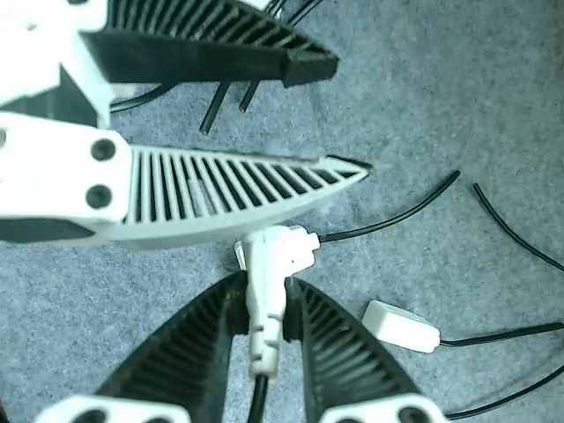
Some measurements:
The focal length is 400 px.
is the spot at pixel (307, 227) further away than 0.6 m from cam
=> no
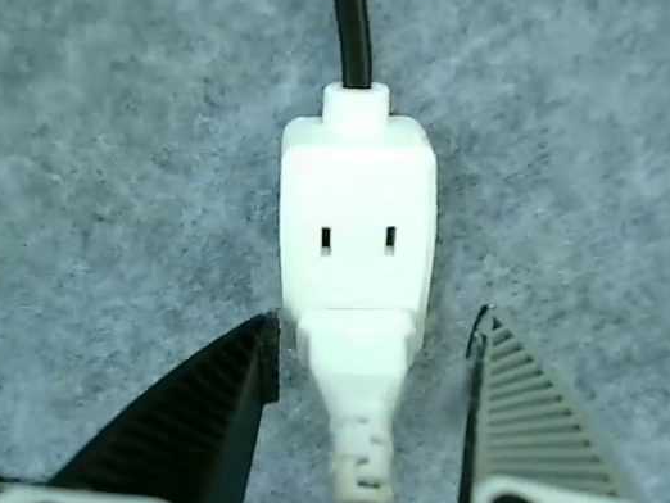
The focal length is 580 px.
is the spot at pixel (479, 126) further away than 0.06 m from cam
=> yes
